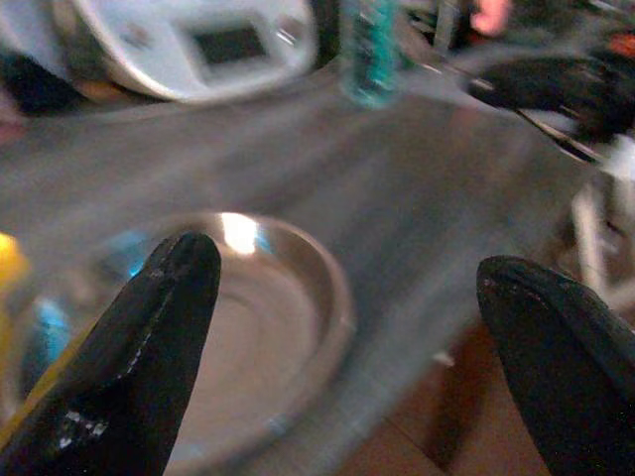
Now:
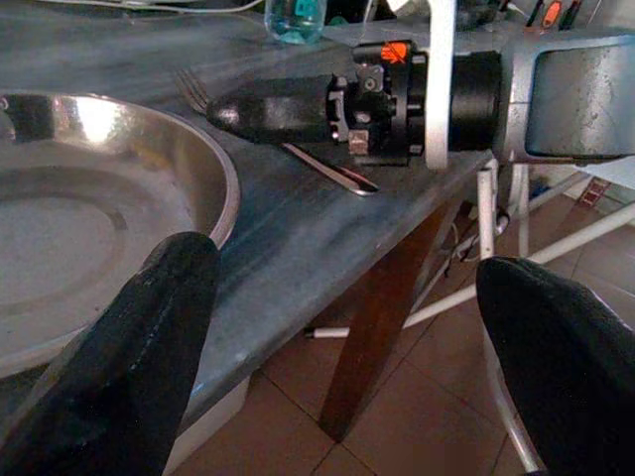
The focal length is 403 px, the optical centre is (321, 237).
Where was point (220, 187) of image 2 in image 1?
[329, 287]
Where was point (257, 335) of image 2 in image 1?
[370, 410]
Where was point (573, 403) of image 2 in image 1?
on the gripper
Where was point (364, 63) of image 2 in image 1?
moved
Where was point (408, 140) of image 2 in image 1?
moved
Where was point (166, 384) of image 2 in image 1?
on the gripper
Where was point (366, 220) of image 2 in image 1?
[452, 296]
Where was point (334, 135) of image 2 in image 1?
moved
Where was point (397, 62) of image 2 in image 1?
moved
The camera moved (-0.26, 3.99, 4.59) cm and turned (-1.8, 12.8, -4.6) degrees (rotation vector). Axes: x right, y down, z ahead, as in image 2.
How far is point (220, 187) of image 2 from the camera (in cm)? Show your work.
In image 1: (329, 287)
Lens distortion: small
With the camera's turn undone = (329, 287) rotated by (1.8, -12.8, 4.6) degrees = (234, 272)
Parallax in y = 272 - 187 = 85 px
Pixels from centre = 272 - 237 = 35 px
Depth = (focal length * move down - pixels from centre * move ahead) / parallax = (403 * 3.99 - 35 * 4.59) / 85 = (1607.97 - 160.65) / 85 = 1447.32 / 85 = 17.0 cm
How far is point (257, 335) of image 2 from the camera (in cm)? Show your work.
In image 1: (370, 410)
Lens distortion: small
With the camera's turn undone = (370, 410) rotated by (1.8, -12.8, 4.6) degrees = (266, 395)
Parallax in y = 395 - 335 = 60 px
Pixels from centre = 395 - 237 = 158 px
Depth = (focal length * move down - pixels from centre * move ahead) / parallax = (403 * 3.99 - 158 * 4.59) / 60 = (1607.97 - 725.22) / 60 = 882.75 / 60 = 14.7 cm
